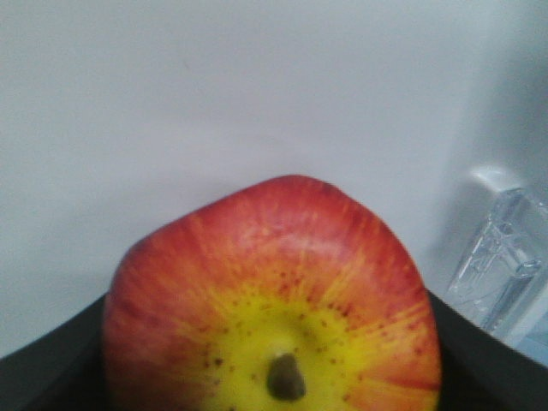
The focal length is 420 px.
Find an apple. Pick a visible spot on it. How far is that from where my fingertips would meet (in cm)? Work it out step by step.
Where the fingertips would meet: pixel (275, 298), depth ≈ 12.0 cm
Apple: pixel (274, 300), depth ≈ 7.8 cm
Ahead = object depth − fingertip depth = 7.8 − 12.0 = -4.2 cm
Right of the fingertips ≈ 0.0 cm
Down from the fingertips ≈ -1.0 cm
Total distance = √(ahead² + right² + down²) = √((-4.2)² + 0.0² + (-1.0)²) = 4.3 cm
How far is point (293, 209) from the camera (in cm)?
8.1
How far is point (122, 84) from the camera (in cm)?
12.0
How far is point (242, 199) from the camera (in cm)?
8.3
